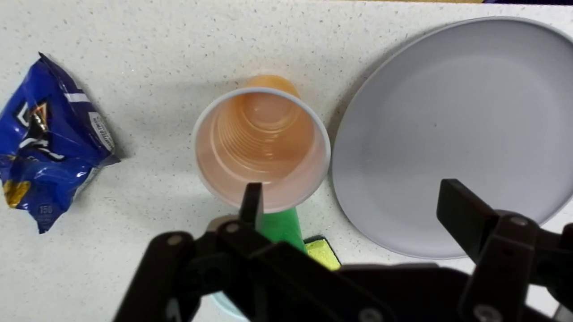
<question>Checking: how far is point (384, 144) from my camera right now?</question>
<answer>~13.3 inches.</answer>
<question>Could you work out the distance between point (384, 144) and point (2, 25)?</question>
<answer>~14.7 inches.</answer>
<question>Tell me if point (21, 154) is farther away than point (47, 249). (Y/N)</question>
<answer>N.</answer>
